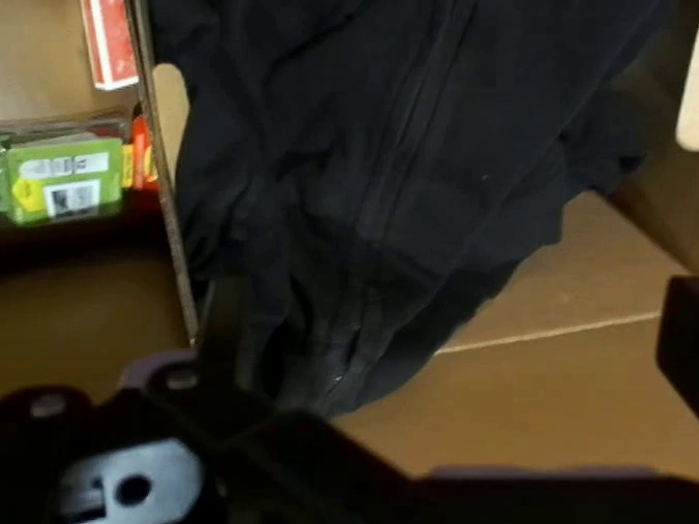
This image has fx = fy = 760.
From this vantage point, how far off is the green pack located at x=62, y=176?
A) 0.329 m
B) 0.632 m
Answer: B
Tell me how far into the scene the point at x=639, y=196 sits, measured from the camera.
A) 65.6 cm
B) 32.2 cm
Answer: A
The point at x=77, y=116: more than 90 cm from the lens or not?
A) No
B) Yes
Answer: A
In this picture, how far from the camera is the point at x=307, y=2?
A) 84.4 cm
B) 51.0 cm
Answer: B
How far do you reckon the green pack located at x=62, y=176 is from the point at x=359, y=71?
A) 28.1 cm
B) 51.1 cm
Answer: A
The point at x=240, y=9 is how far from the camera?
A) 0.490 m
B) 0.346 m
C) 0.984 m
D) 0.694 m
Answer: A
